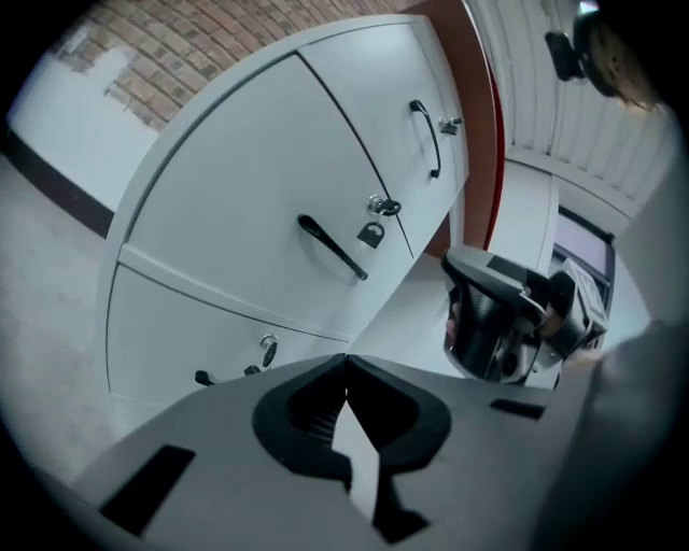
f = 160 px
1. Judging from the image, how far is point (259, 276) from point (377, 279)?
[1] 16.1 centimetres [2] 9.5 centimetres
1
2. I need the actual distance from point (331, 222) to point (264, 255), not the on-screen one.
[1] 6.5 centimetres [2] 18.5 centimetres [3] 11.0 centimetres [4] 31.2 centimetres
1
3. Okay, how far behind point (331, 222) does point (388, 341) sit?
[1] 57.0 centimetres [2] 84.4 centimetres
1
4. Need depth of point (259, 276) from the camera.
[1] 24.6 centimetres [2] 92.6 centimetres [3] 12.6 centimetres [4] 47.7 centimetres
3
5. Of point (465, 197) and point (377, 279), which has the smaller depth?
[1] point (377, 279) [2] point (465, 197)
1
